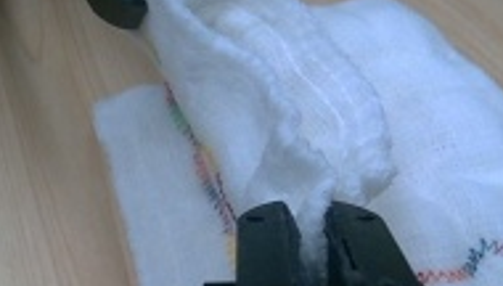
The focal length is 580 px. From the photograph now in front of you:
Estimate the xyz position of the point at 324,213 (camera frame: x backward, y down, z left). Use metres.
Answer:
(-0.098, 0.012, -0.013)

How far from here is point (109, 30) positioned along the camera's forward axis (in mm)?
248

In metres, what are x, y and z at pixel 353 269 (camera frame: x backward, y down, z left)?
(-0.079, 0.018, -0.014)

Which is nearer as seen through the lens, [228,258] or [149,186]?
[228,258]

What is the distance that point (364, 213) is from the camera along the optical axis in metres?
0.095

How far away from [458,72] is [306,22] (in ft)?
0.217

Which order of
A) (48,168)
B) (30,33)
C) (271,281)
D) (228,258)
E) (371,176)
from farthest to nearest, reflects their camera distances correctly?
1. (30,33)
2. (48,168)
3. (228,258)
4. (371,176)
5. (271,281)

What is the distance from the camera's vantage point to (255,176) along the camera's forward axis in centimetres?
11.1

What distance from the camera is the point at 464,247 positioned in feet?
0.436

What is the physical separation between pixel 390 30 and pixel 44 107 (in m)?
0.128

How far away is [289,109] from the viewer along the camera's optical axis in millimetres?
112

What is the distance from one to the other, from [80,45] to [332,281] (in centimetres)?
18.3

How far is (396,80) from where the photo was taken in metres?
0.178

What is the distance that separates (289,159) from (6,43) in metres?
0.180

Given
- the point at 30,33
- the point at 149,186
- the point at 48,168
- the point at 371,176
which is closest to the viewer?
the point at 371,176

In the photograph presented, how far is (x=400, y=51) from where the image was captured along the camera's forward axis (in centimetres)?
18.7

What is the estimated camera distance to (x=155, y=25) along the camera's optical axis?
144mm

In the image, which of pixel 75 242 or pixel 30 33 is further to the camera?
pixel 30 33

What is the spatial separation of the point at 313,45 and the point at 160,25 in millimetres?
36

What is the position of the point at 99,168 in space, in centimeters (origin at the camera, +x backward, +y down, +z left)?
(-20.1, 0.9, 5.3)

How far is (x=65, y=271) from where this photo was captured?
17.4 cm

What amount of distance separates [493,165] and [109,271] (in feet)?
0.383

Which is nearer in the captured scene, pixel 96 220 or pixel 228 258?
pixel 228 258
